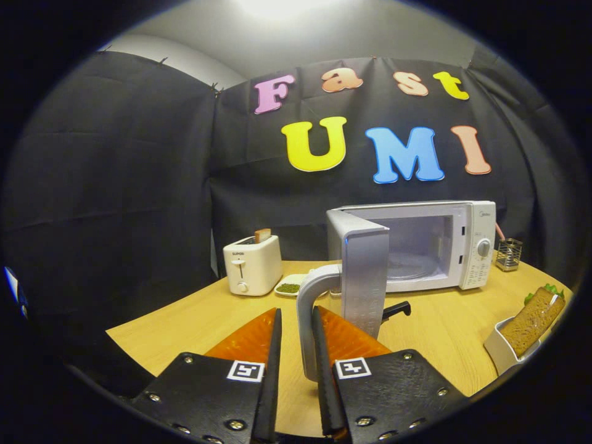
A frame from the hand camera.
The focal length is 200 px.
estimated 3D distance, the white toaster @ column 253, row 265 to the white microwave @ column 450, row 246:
49.2 cm.
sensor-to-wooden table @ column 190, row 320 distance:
37.2 cm.
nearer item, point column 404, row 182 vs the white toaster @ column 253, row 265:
The white toaster @ column 253, row 265.
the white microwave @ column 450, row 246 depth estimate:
36.0 cm.
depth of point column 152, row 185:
72.1 cm.
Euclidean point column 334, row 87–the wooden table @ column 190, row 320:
126.6 cm.
